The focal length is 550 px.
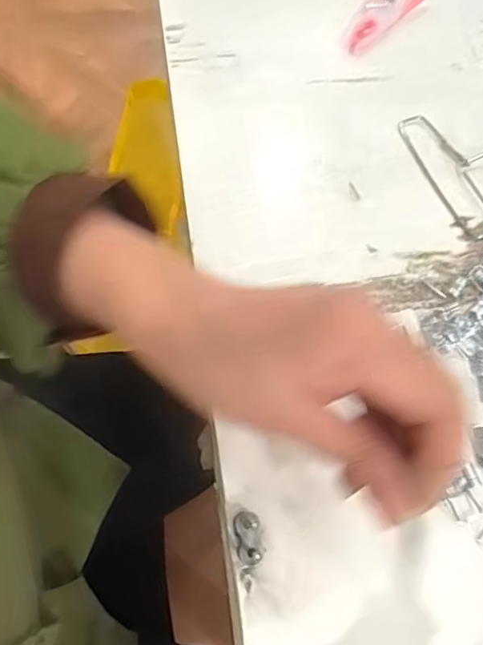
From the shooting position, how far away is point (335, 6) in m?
0.38

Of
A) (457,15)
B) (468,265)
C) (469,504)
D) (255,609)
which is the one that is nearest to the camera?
(255,609)

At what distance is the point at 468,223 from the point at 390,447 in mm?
192

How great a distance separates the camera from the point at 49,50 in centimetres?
127.5

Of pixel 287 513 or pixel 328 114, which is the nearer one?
pixel 287 513

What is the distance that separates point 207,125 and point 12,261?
0.531 feet

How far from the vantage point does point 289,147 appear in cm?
34.3

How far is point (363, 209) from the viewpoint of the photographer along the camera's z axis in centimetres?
33.4

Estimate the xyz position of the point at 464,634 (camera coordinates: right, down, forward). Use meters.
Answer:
(0.106, 0.150, 0.266)

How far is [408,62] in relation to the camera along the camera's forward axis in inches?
14.68

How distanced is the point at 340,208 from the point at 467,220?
0.08 metres

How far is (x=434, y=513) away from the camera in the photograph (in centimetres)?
28.1

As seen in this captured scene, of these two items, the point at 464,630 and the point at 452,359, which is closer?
the point at 464,630

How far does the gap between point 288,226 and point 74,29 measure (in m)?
1.21

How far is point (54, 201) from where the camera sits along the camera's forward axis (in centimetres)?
24.1

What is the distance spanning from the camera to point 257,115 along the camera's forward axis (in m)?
0.35

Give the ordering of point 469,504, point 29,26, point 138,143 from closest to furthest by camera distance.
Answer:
point 469,504, point 138,143, point 29,26

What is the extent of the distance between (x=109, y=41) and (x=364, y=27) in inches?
42.12

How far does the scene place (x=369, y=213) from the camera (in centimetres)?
33.4

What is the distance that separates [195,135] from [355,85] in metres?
0.11

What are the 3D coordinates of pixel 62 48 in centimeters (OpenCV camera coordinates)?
(-42.1, -64.2, 127.2)

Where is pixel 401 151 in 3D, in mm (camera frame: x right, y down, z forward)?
(100, -108, 351)

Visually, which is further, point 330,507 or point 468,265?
point 468,265
